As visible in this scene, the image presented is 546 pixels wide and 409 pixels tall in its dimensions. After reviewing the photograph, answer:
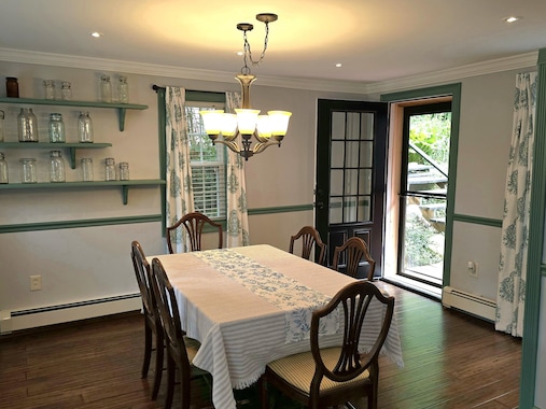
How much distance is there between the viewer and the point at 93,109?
415cm

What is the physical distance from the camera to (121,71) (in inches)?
166

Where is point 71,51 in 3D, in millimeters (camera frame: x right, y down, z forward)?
(-1614, -1229, 3757)

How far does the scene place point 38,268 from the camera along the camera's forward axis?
4038mm

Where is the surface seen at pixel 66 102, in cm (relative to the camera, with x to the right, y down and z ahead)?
(-172, -84, 388)

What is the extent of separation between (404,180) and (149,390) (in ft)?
13.0

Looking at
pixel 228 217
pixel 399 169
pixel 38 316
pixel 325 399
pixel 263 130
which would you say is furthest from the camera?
pixel 399 169

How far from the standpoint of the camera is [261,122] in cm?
281

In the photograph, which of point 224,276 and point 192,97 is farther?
point 192,97

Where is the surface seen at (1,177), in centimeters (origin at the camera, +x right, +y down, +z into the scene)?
(-218, -22, 374)

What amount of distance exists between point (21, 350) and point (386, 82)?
177 inches

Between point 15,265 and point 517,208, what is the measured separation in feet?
14.0

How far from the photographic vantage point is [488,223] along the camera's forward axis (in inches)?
168

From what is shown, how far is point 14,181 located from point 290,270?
2462mm

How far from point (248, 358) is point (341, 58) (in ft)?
9.00

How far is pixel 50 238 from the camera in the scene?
407 cm

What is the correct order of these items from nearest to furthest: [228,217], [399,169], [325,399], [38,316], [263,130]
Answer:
1. [325,399]
2. [263,130]
3. [38,316]
4. [228,217]
5. [399,169]

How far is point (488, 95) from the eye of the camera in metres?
4.21

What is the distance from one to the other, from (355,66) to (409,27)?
1395 millimetres

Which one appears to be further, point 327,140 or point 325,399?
point 327,140

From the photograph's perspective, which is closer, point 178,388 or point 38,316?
point 178,388

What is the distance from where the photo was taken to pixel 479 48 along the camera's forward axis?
360 cm

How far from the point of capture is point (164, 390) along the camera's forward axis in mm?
3040
